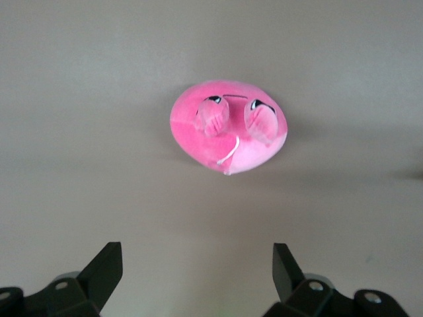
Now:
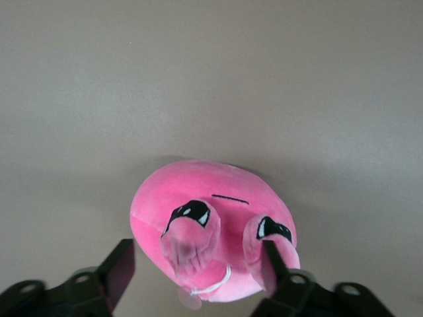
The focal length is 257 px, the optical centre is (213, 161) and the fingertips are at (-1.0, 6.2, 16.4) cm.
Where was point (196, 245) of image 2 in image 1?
[214, 112]
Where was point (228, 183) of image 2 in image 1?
[233, 87]
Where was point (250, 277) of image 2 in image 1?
[251, 142]
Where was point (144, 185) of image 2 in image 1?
[177, 100]
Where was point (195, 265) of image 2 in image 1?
[215, 124]
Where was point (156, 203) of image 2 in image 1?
[187, 106]
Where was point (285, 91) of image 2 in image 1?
[275, 21]
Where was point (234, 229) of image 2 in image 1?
[238, 113]
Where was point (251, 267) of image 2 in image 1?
[250, 128]
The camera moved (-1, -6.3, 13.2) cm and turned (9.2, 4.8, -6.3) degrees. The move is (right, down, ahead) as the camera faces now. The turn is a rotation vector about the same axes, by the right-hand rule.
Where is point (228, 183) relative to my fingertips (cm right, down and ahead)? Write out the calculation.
Same point in image 1: (233, 87)
Lens distortion: small
Without the rotation = (233, 87) rotated by (-9.2, -4.8, 6.3) degrees = (217, 132)
Disparity in y = 132 − 183 = -51 px
Pixels from centre = 132 − 161 = -29 px
Depth = (focal length × move down − pixels from centre × move ahead) / disparity = (257 × (-6.3) − (-29) × 13.2) / (-51) = (-1619.1 − (-382.8)) / (-51) = -1236.3 / (-51) = 24.2 cm
Right of the camera = (x − centre x) × depth / focal length = (228 − 213) × 24.2 / 257 = 1.4 cm
Down from the camera = (y − centre y) × depth / focal length = (183 − 161) × 24.2 / 257 = 2.1 cm
From the fingertips = (right, down, depth) − fingertips = (1.4, 2.1, 24.2) − (-1.0, 6.2, 16.4) = (2.4, -4.1, 7.8) cm
Would the fingertips close on that exact spot? no
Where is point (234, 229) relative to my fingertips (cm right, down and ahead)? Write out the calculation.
Same point in image 1: (238, 113)
Lens distortion: small
Without the rotation = (238, 113) rotated by (-9.2, -4.8, 6.3) degrees = (219, 157)
Disparity in y = 157 − 229 = -72 px
Pixels from centre = 157 − 161 = -4 px
Depth = (focal length × move down − pixels from centre × move ahead) / disparity = (257 × (-6.3) − (-4) × 13.2) / (-72) = (-1619.1 − (-52.8)) / (-72) = -1566.3 / (-72) = 21.8 cm
Right of the camera = (x − centre x) × depth / focal length = (234 − 213) × 21.8 / 257 = 1.8 cm
Down from the camera = (y − centre y) × depth / focal length = (229 − 161) × 21.8 / 257 = 5.8 cm
From the fingertips = (right, down, depth) − fingertips = (1.8, 5.8, 21.8) − (-1.0, 6.2, 16.4) = (2.8, -0.4, 5.4) cm
Would the fingertips close on that exact spot? no
